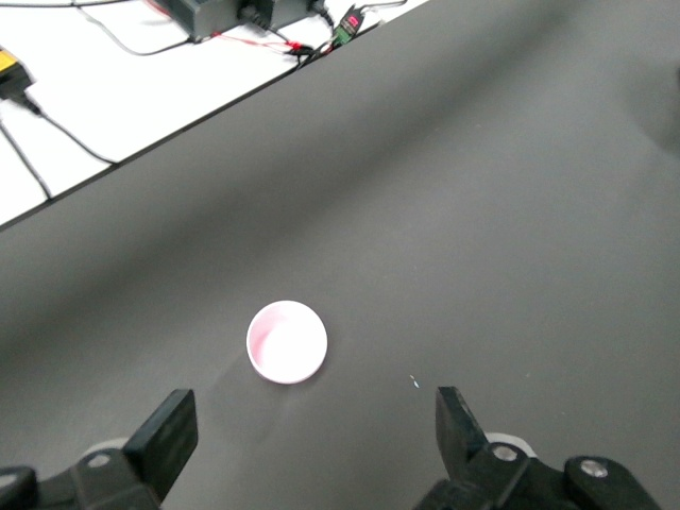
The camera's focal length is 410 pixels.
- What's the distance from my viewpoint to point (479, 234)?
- Approximately 607 millimeters.
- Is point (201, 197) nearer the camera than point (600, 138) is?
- Yes.
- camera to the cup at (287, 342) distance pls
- Approximately 459 millimeters.
